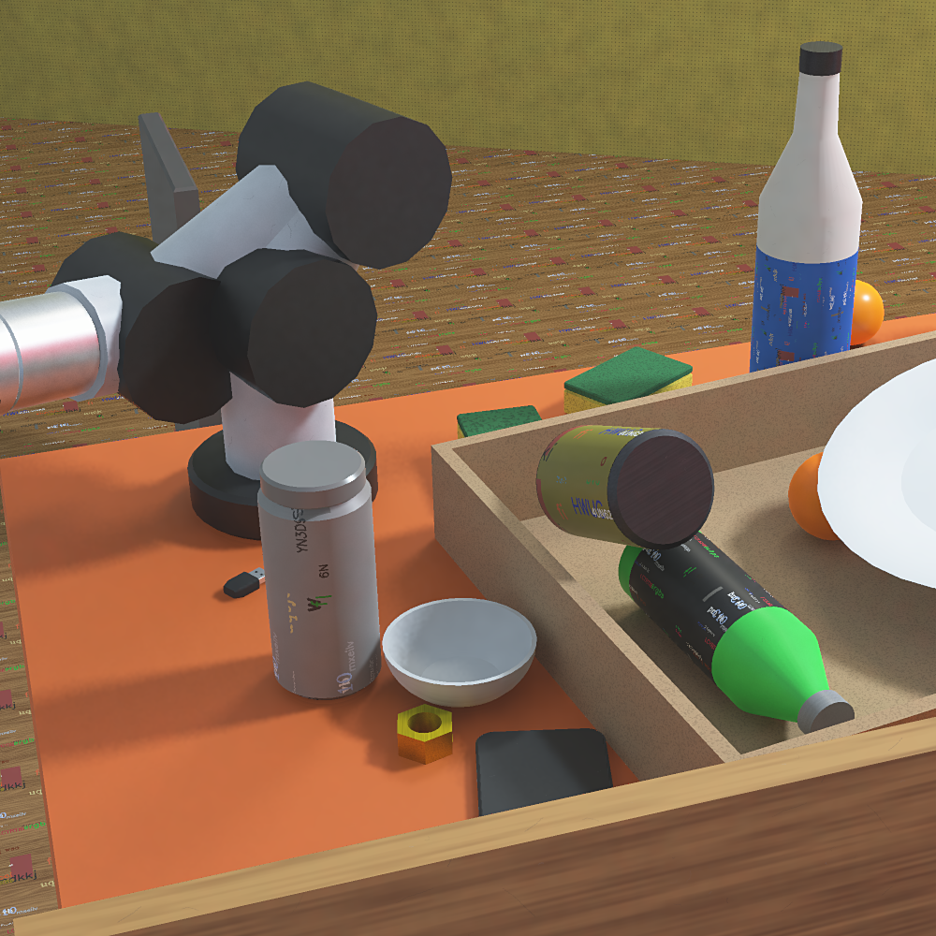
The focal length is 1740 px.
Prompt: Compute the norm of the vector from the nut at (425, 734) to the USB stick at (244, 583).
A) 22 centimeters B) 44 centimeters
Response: A

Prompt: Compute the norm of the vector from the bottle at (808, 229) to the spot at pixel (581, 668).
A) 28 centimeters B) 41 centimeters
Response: B

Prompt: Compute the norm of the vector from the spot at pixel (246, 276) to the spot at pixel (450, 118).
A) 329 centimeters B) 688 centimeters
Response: A

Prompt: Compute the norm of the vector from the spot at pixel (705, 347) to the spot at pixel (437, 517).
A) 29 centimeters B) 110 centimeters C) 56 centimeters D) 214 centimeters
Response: D

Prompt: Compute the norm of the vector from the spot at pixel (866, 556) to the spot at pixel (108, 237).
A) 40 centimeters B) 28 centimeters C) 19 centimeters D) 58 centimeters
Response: D

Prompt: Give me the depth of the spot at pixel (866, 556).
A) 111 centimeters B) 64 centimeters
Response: A

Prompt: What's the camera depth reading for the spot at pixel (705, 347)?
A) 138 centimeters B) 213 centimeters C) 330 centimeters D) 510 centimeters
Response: C

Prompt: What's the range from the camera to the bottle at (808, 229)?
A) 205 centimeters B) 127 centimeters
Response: B

